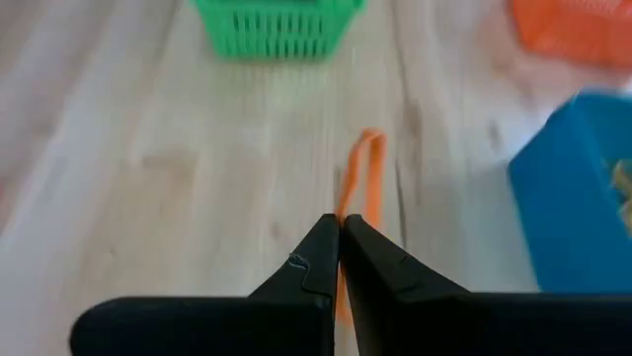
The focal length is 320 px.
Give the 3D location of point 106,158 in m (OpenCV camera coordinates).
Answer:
(-0.127, -0.010, 0.195)

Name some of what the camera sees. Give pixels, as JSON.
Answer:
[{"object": "orange rubber band", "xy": [362, 176]}]

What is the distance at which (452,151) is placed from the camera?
23.7cm

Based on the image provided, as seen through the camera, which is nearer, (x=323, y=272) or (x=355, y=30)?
(x=323, y=272)

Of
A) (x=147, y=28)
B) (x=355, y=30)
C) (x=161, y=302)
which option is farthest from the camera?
(x=355, y=30)

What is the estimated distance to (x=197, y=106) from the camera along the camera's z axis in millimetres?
221

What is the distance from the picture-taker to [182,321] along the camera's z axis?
3.4 cm

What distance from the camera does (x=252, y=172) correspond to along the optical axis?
0.673ft

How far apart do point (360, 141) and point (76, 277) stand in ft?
0.603

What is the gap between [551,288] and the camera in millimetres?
190

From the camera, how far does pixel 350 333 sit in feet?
0.564

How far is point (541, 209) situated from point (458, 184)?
0.166ft

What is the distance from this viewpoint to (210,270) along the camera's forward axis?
0.176 metres

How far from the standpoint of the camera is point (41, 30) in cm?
23.0

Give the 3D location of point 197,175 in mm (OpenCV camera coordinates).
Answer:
(-72, 0, 199)

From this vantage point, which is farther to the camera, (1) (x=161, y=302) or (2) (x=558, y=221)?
(2) (x=558, y=221)

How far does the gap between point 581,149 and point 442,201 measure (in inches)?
3.12

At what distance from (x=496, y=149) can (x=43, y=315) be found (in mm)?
297
